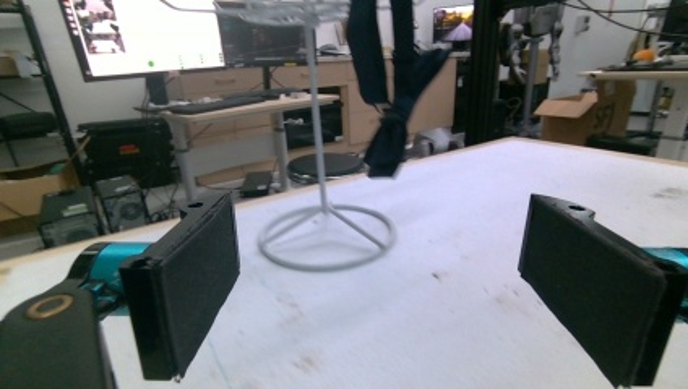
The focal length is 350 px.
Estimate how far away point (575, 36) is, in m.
3.807
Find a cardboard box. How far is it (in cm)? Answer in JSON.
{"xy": [581, 115], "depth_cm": 194.6}
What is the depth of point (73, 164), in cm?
229.2
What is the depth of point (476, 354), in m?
0.209
